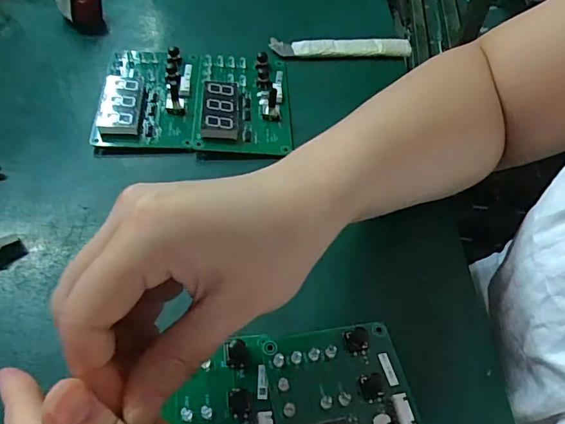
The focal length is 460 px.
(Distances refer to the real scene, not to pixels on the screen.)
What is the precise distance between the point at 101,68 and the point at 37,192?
0.139 m

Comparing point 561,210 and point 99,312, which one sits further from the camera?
point 561,210

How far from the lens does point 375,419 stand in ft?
0.787

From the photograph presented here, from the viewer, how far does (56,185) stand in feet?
1.076

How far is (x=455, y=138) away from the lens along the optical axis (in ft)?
0.912

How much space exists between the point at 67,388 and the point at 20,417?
0.033 meters

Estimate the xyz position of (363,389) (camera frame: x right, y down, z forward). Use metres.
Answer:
(0.044, 0.096, 0.250)

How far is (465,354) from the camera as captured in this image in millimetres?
325

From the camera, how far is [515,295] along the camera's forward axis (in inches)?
10.86

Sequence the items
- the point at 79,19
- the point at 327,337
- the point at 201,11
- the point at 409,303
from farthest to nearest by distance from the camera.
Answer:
the point at 201,11
the point at 79,19
the point at 409,303
the point at 327,337

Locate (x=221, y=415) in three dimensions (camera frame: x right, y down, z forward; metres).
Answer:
(-0.031, 0.104, 0.236)

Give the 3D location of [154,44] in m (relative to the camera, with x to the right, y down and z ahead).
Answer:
(-0.120, -0.157, 0.432)

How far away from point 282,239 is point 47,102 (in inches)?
11.56

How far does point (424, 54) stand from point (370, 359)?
0.719 m

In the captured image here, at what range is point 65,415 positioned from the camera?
0.480 feet

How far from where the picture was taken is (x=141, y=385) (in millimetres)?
170

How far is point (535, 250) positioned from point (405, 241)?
0.094 m

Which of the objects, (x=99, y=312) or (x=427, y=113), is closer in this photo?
(x=99, y=312)

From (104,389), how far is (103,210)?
17.3cm

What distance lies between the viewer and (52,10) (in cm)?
44.8

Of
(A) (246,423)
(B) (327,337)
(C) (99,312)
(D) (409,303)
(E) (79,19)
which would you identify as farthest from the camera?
(E) (79,19)

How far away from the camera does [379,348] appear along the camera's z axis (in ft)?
0.865

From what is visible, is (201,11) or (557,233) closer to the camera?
(557,233)
